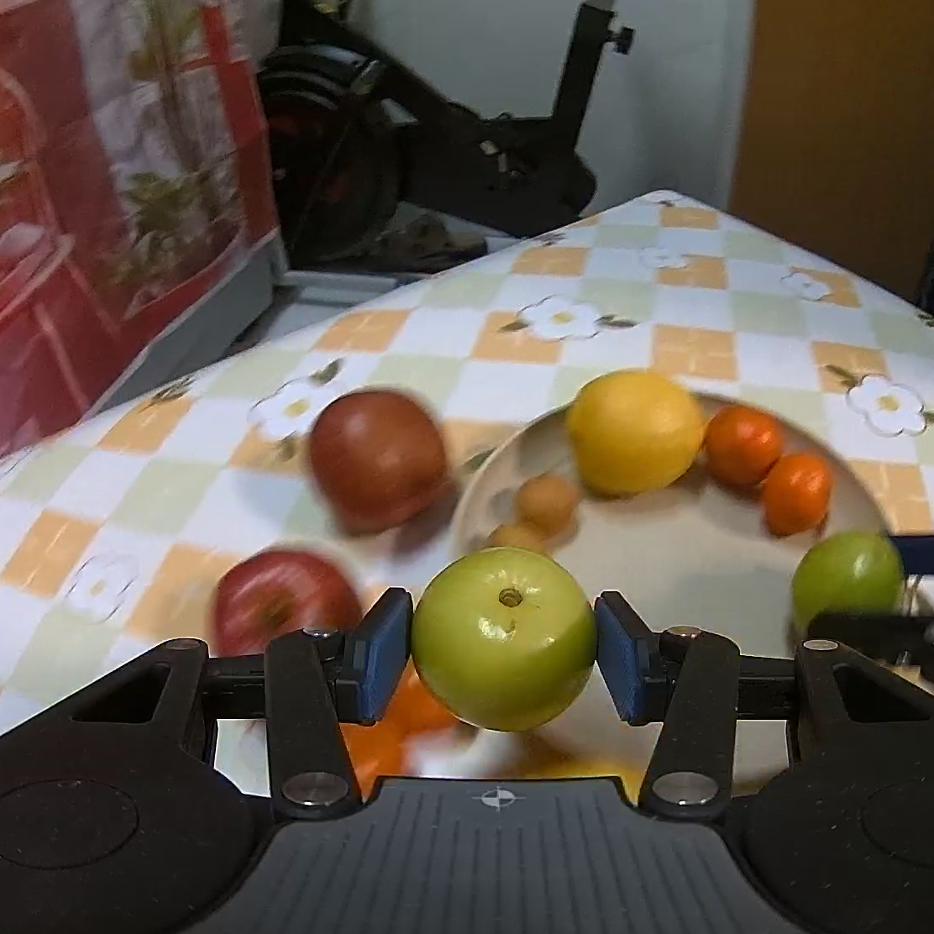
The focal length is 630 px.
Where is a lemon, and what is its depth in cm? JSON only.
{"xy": [636, 427], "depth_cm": 26.2}
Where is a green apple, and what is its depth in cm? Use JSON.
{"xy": [505, 628], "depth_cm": 13.3}
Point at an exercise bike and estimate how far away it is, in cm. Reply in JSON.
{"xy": [365, 135], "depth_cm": 110.9}
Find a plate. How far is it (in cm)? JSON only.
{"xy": [687, 553], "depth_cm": 27.0}
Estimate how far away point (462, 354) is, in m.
0.385
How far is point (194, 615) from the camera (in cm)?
25.7
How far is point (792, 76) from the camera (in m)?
0.621
